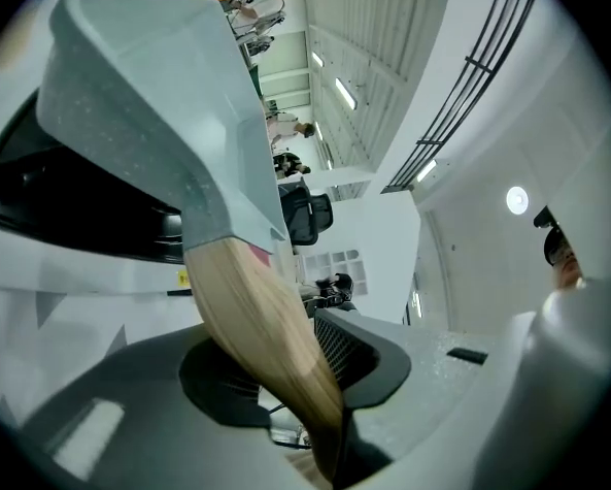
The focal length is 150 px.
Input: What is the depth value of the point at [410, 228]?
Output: Roughly 332 cm.
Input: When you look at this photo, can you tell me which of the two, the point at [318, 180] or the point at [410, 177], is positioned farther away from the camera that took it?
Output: The point at [410, 177].
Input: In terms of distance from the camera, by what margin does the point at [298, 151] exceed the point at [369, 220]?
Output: Roughly 112 cm.
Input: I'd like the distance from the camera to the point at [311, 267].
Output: Roughly 304 cm.
